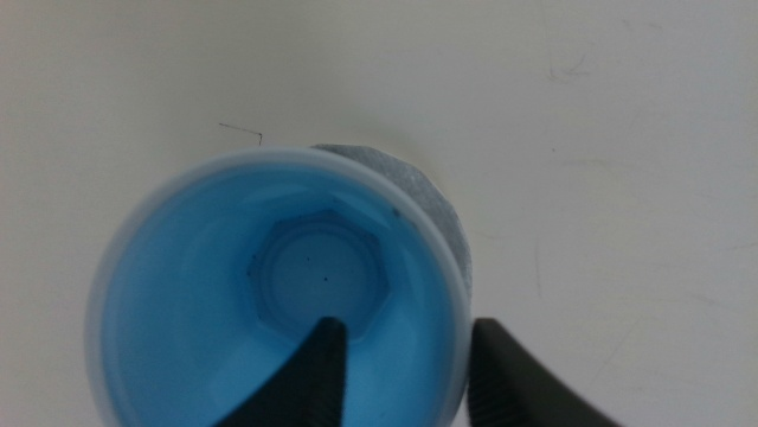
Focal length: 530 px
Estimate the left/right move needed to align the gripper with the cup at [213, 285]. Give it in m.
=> left: 0.046
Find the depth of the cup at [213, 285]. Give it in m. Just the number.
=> 0.133
